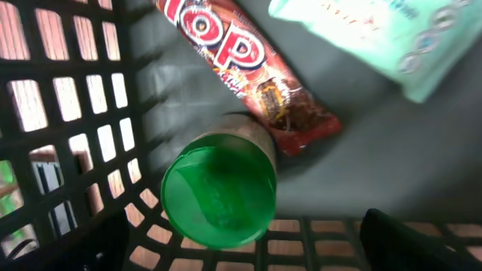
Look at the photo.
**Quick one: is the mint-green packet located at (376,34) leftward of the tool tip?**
nope

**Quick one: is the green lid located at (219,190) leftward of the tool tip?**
yep

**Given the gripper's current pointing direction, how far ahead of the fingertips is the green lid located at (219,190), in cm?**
Approx. 4 cm.

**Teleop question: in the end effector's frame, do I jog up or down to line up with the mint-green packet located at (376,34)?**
Shift up.

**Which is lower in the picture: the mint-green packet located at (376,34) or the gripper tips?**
In the picture, the gripper tips appear lower than the mint-green packet located at (376,34).

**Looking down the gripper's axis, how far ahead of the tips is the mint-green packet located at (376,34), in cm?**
11 cm in the pointing direction.

